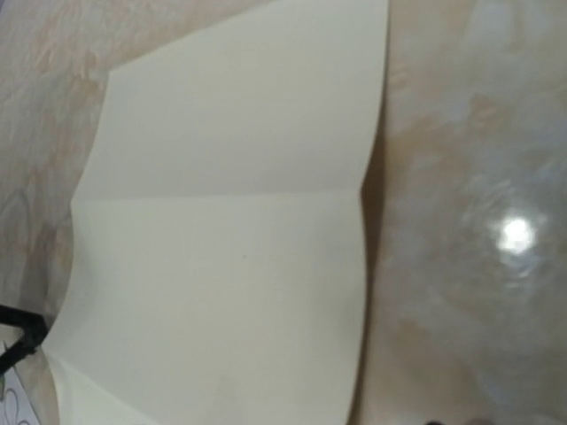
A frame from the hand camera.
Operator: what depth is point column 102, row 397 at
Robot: About 20.6 cm from the camera.
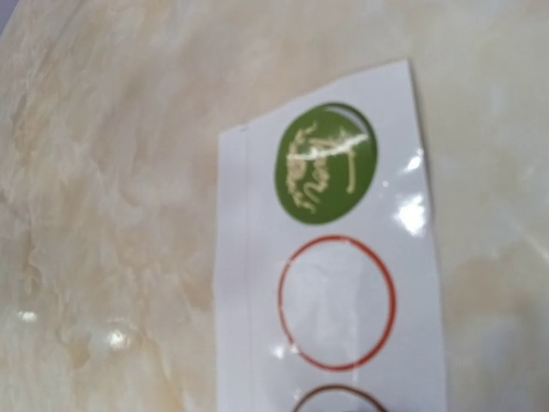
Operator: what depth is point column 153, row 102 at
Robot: About 17.3 cm from the camera.
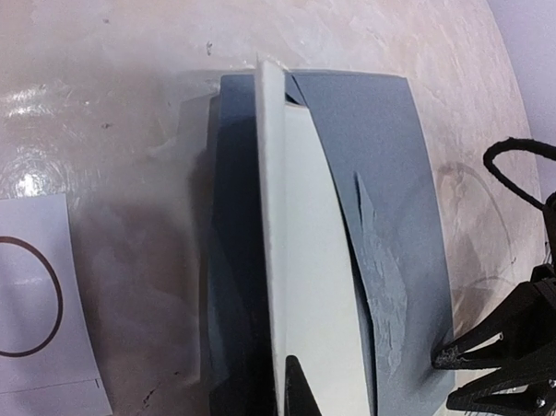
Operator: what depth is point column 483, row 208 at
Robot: About 23.3 cm from the camera.
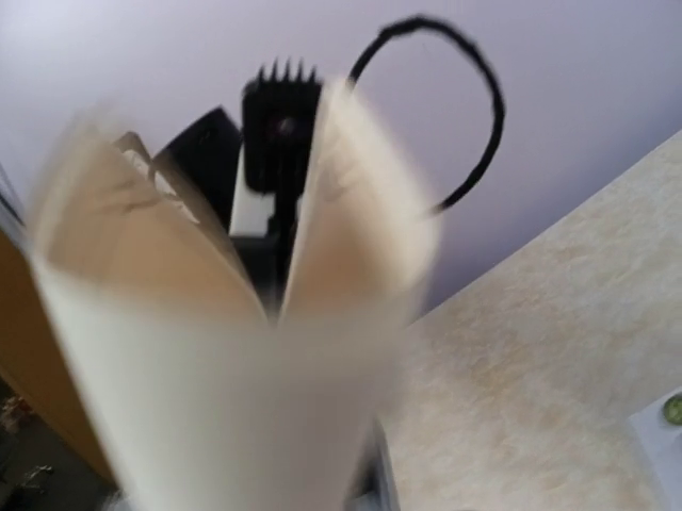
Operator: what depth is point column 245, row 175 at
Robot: About 23.3 cm from the camera.
